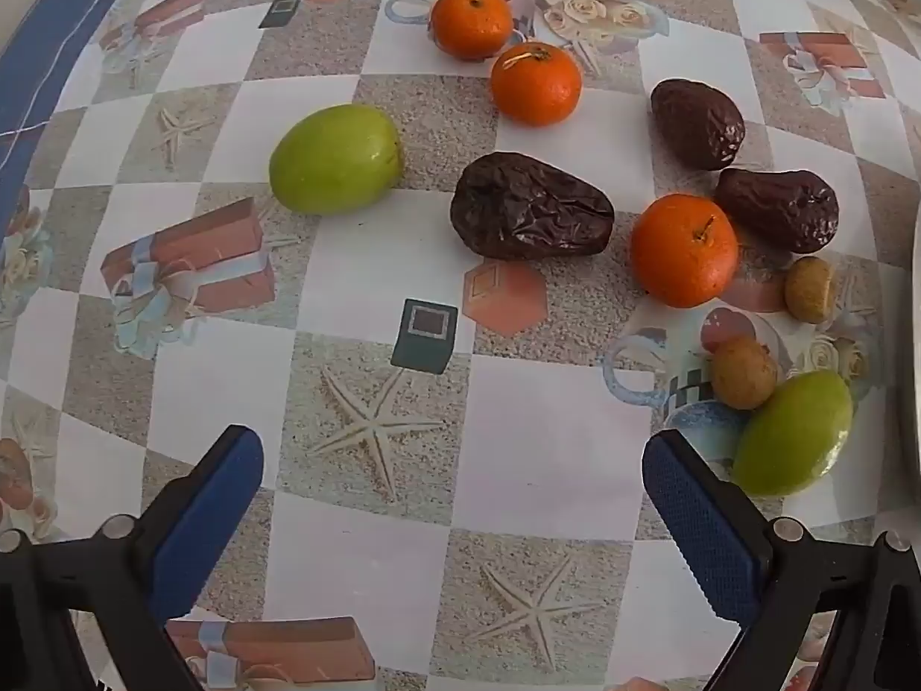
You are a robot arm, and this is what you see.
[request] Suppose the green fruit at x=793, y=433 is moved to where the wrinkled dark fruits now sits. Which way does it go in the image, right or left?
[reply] left
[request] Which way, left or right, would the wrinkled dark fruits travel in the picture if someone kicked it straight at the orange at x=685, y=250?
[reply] right
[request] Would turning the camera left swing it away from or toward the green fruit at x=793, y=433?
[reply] away from
